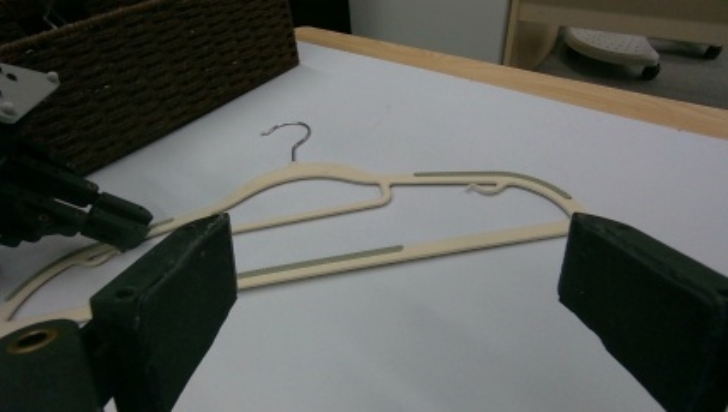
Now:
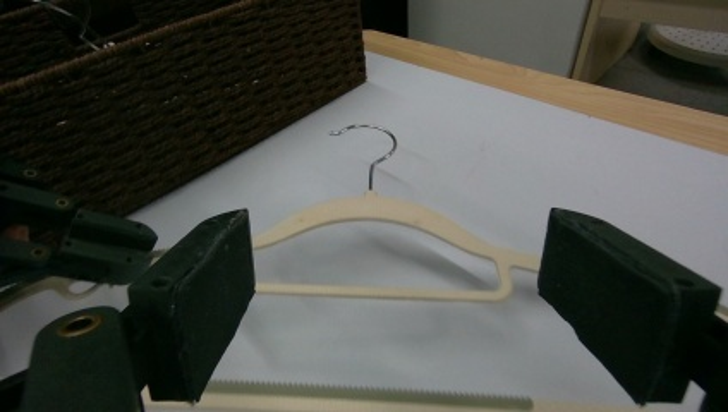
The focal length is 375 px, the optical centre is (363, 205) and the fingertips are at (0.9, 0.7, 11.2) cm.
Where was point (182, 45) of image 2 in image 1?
[135, 25]
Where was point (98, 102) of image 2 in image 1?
[63, 69]
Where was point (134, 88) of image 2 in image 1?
[94, 59]
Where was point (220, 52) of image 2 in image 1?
[168, 32]
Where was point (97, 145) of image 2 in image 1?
[63, 107]
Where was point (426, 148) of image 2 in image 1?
[344, 110]
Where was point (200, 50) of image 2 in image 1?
[150, 30]
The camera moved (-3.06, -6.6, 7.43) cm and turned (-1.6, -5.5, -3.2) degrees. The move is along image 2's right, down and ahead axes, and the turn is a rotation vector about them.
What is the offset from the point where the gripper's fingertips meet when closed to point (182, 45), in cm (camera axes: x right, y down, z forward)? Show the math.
Same point in image 1: (135, 25)
Lens distortion: small
Corrected for the turn = (135, 25) rotated by (1.6, 5.5, 3.2) degrees = (189, 10)
Disparity in y = 10 − 45 = -35 px
Pixels from centre = 10 − 205 = -195 px
Depth = (focal length × move down − pixels from centre × move ahead) ÷ disparity = (375 × (-6.6) − (-195) × 7.43) ÷ (-35) = (-2475 − (-1448.85)) ÷ (-35) = -1026.15 ÷ (-35) = 29.3 cm
Right of the camera ≈ -14.3 cm
Down from the camera ≈ -12.7 cm
Offset = (right, down, depth) − fingertips = (-14.3, -12.7, 29.3) − (0.9, 0.7, 11.2) = (-15.2, -13.4, 18.1) cm
If I closed now, would that point be between the fingertips? no
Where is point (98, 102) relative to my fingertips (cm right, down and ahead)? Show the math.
Same point in image 1: (63, 69)
Lens distortion: small
Corrected for the turn = (63, 69) rotated by (1.6, 5.5, 3.2) degrees = (123, 52)
Disparity in y = 52 − 102 = -50 px
Pixels from centre = 52 − 205 = -153 px
Depth = (focal length × move down − pixels from centre × move ahead) ÷ disparity = (375 × (-6.6) − (-153) × 7.43) ÷ (-50) = (-2475 − (-1136.79)) ÷ (-50) = -1338.21 ÷ (-50) = 26.8 cm
Right of the camera ≈ -19.1 cm
Down from the camera ≈ -7.5 cm
Offset = (right, down, depth) − fingertips = (-19.1, -7.5, 26.8) − (0.9, 0.7, 11.2) = (-20.0, -8.2, 15.6) cm
If I closed now, would that point be between the fingertips? no
